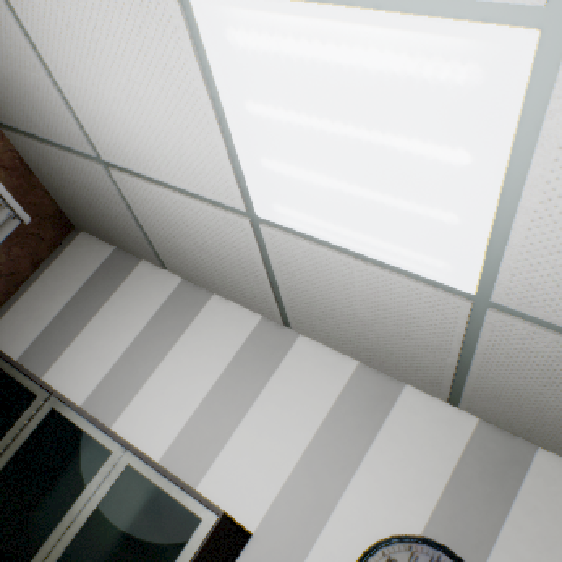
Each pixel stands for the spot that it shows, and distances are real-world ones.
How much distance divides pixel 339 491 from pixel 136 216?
191 centimetres

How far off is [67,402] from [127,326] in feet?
3.16

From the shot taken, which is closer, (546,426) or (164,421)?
(546,426)

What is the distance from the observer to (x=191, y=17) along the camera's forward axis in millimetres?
1626

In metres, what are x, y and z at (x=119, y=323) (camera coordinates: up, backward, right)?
(-0.29, -3.38, -1.10)

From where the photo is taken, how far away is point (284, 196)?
2.07 metres

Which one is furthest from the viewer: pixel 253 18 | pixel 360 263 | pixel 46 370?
pixel 46 370

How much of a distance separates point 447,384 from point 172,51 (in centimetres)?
187

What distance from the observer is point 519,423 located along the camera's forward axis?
243 centimetres

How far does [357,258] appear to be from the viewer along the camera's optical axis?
7.03ft

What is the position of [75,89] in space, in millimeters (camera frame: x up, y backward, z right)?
(842, -2320, -928)

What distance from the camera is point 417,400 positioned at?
2748 millimetres

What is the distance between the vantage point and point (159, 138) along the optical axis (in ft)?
7.36

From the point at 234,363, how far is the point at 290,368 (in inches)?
13.6

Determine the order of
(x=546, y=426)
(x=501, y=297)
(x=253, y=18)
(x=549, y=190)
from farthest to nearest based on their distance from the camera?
(x=546, y=426)
(x=501, y=297)
(x=253, y=18)
(x=549, y=190)

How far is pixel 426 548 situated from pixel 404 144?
1.77 meters

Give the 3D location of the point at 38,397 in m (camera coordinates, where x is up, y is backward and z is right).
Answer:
(-0.60, -2.48, -1.23)

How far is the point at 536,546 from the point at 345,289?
140cm

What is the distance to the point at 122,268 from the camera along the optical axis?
3.66 metres

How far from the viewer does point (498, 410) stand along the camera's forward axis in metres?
2.45

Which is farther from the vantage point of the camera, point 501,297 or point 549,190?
point 501,297

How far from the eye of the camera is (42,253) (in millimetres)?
3807

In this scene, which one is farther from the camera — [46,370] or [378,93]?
[46,370]
